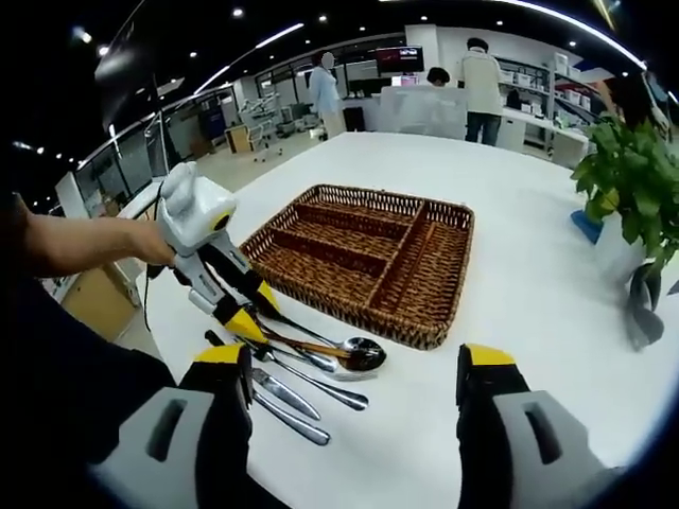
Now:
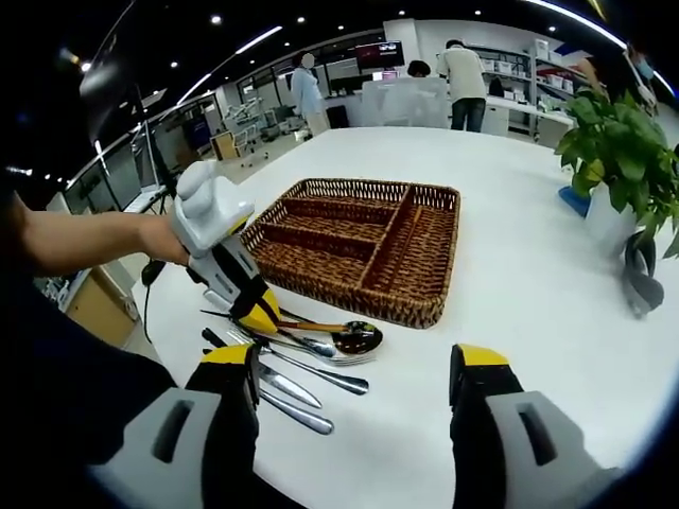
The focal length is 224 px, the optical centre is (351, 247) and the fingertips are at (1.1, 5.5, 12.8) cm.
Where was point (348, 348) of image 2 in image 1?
[351, 364]
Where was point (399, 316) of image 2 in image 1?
[404, 337]
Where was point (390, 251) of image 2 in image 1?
[400, 268]
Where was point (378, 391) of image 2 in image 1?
[378, 408]
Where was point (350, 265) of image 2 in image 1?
[359, 279]
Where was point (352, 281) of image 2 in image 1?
[360, 297]
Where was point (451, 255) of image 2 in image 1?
[461, 278]
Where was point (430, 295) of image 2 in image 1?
[436, 317]
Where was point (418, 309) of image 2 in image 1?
[424, 332]
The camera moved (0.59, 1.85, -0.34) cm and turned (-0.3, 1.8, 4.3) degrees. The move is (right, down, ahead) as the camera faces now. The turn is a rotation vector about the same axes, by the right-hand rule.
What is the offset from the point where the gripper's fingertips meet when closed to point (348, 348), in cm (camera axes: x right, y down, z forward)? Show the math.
Same point in image 1: (351, 364)
Lens distortion: too large to triangulate
Estimated depth ≈ 23.1 cm
Right of the camera ≈ -0.4 cm
Down from the camera ≈ 11.3 cm
Offset = (right, down, depth) − fingertips = (-0.4, 11.3, 23.1) − (1.1, 5.5, 12.8) = (-1.5, 5.8, 10.3) cm
Between the fingers? no
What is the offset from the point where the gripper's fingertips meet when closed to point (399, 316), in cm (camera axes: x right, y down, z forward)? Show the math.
Same point in image 1: (404, 337)
Lens distortion: too large to triangulate
Estimated depth ≈ 24.6 cm
Right of the camera ≈ 5.5 cm
Down from the camera ≈ 8.0 cm
Offset = (right, down, depth) − fingertips = (5.5, 8.0, 24.6) − (1.1, 5.5, 12.8) = (4.4, 2.5, 11.8) cm
Between the fingers? no
